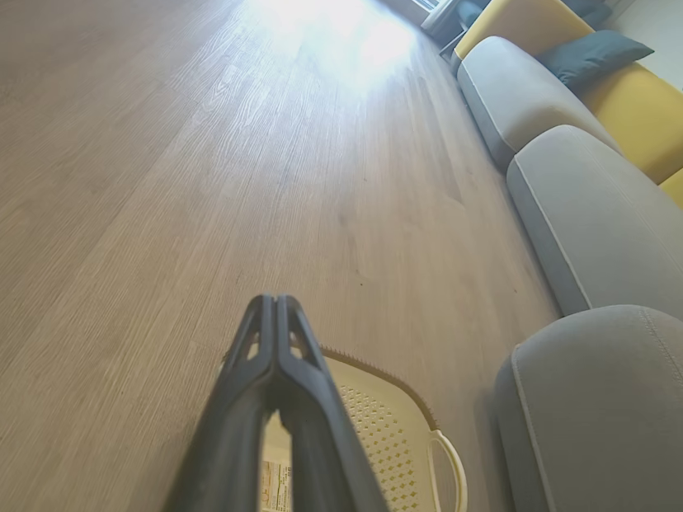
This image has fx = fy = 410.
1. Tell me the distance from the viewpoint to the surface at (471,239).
4.3 feet
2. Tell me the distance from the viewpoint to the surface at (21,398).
1.3 feet
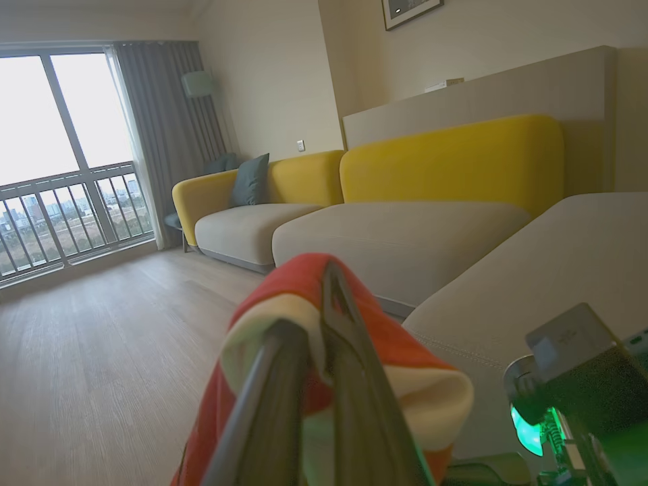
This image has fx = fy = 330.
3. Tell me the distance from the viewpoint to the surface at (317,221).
5.4 feet
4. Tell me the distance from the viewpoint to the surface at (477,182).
4.7 feet
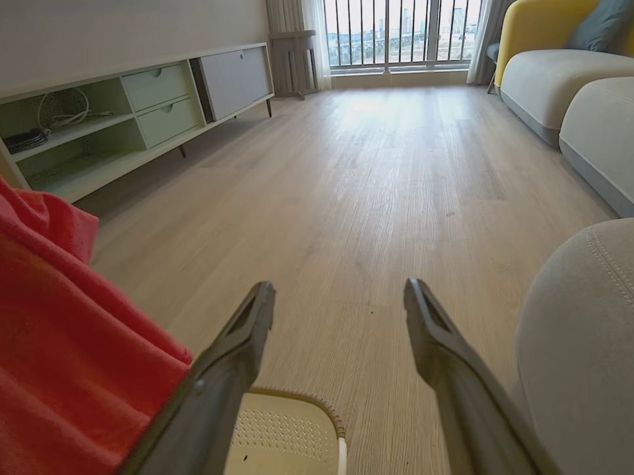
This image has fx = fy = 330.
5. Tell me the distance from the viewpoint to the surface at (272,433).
1.4 feet
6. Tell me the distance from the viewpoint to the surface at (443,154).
5.1 feet
